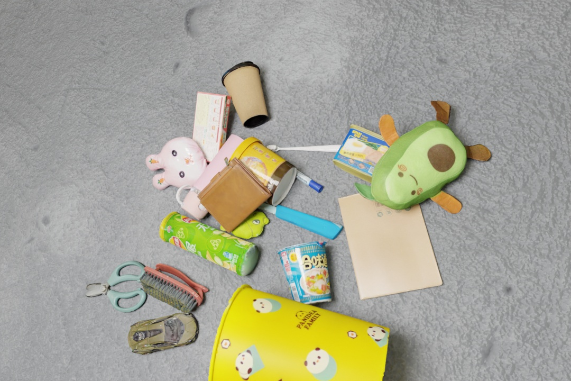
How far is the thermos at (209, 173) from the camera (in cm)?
106.5
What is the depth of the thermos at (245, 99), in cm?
110.9
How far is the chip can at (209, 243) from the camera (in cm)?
102.9
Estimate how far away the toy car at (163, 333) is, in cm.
102.2
